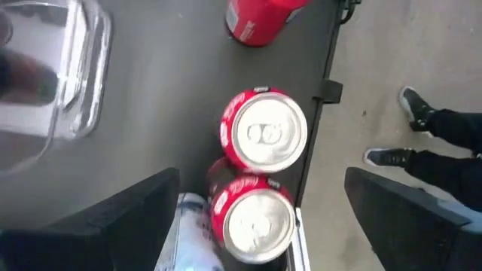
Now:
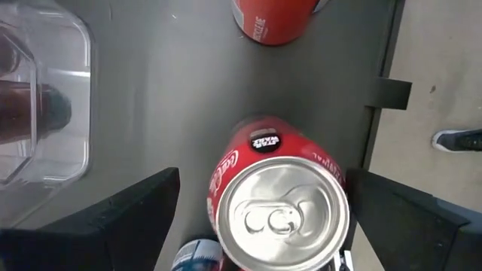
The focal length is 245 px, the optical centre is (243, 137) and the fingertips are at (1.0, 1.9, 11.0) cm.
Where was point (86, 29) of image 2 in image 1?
[109, 20]
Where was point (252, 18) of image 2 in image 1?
[244, 21]
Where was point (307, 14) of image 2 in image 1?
[282, 24]
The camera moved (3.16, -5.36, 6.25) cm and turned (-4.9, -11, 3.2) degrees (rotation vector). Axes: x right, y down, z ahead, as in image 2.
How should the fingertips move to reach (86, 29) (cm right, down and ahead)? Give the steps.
In image 1: (109, 20)
Lens distortion: small
Without the rotation = (109, 20) rotated by (4.9, 11, -3.2) degrees = (154, 11)
Parallax in x = 154 - 86 = 68 px
Pixels from centre = 154 - 243 = -89 px
Depth = (focal length * move right - pixels from centre * move ahead) / parallax = (245 * 3.16 - (-89) * 6.25) / 68 = (774.2 - (-556.25)) / 68 = 1330.45 / 68 = 19.6 cm
Right of the camera ~ -12.7 cm
Down from the camera ~ -8.8 cm
Offset = (right, down, depth) - fingertips = (-12.7, -8.8, 19.6) - (1.0, 1.9, 11.0) = (-13.7, -10.7, 8.6) cm
Is that point where the fingertips would close? no
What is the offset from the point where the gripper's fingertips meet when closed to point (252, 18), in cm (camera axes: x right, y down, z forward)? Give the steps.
In image 1: (244, 21)
Lens distortion: small
Without the rotation = (244, 21) rotated by (4.9, 11, -3.2) degrees = (285, -9)
Parallax in x = 285 - 252 = 33 px
Pixels from centre = 285 - 243 = 42 px
Depth = (focal length * move right - pixels from centre * move ahead) / parallax = (245 * 3.16 - 42 * 6.25) / 33 = (774.2 - 262.5) / 33 = 511.7 / 33 = 15.5 cm
Right of the camera = (x - centre x) * depth / focal length = (252 - 243) * 15.5 / 245 = 0.6 cm
Down from the camera = (y - centre y) * depth / focal length = (18 - 137) * 15.5 / 245 = -7.5 cm
Offset = (right, down, depth) - fingertips = (0.6, -7.5, 15.5) - (1.0, 1.9, 11.0) = (-0.4, -9.4, 4.5) cm
Is that point where the fingertips would close? no
